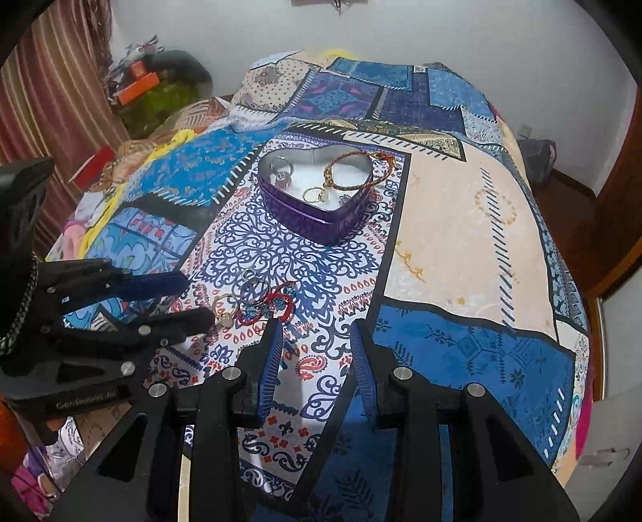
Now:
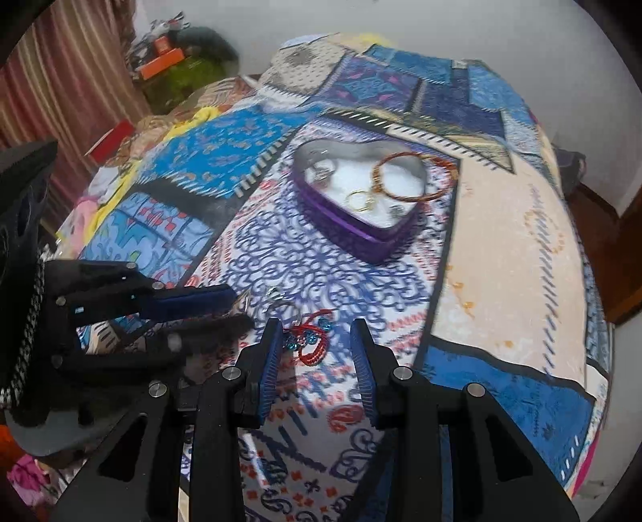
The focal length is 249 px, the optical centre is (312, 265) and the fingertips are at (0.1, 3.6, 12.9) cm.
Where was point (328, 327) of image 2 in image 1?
[292, 295]
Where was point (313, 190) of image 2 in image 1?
[275, 190]
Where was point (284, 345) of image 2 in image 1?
[259, 313]
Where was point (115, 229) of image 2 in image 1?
[110, 239]
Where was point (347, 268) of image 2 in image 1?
[307, 249]
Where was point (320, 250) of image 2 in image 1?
[285, 238]
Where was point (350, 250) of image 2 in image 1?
[309, 236]
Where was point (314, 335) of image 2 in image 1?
[282, 303]
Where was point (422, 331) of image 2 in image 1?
[373, 293]
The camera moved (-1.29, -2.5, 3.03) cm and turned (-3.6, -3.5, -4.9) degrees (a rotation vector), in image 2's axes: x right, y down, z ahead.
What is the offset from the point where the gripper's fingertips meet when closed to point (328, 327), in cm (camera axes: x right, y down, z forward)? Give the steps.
In image 1: (292, 295)
Lens distortion: small
Without the rotation = (292, 295) rotated by (3.6, 3.5, 4.9) degrees = (306, 278)
Shift in y = 278 - 327 = -49 px
Pixels from centre = 278 - 265 = 13 px
Depth = (focal length * move down - pixels from centre * move ahead) / shift = (249 * (-2.5) - 13 * 3.03) / (-49) = (-622.5 - 39.39) / (-49) = -661.89 / (-49) = 13.5 cm
Right of the camera ≈ 0.8 cm
Down from the camera ≈ 3.5 cm
Offset = (right, down, depth) - fingertips = (0.8, 3.5, 13.5) - (0.1, 3.6, 12.9) = (0.7, -0.1, 0.6) cm
Between the fingers? maybe
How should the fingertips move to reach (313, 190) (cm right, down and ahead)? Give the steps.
In image 1: (275, 190)
Lens distortion: too large to triangulate
Depth ≈ 14.6 cm
Right of the camera = (x - centre x) * depth / focal length = (313 - 312) * 14.6 / 249 = 0.1 cm
Down from the camera = (y - centre y) * depth / focal length = (190 - 265) * 14.6 / 249 = -4.4 cm
Offset = (right, down, depth) - fingertips = (0.1, -4.4, 14.6) - (0.1, 3.6, 12.9) = (0.0, -8.0, 1.7) cm
Between the fingers? no
